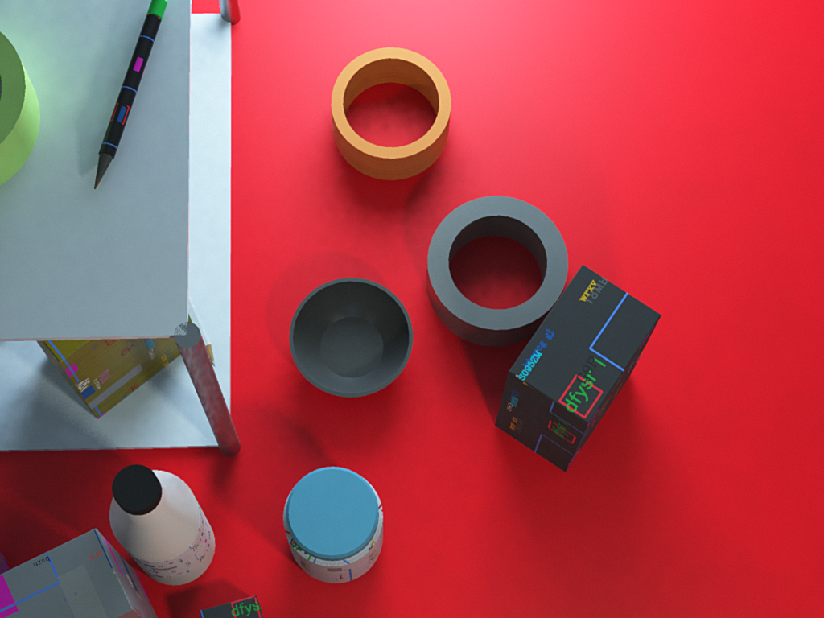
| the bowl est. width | 0.1 meters |
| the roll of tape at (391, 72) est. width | 0.1 meters |
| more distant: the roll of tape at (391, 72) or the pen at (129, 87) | the roll of tape |
